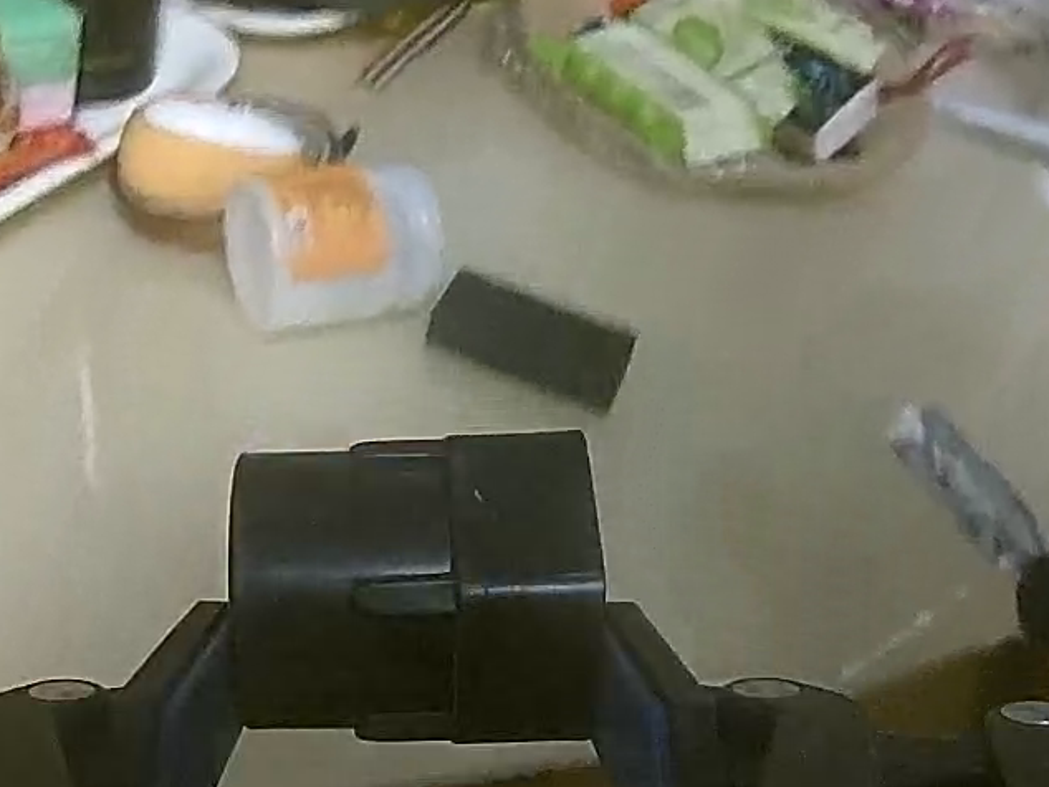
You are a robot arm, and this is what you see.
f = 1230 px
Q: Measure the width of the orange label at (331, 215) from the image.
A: 3cm
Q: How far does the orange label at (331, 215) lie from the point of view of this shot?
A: 39cm
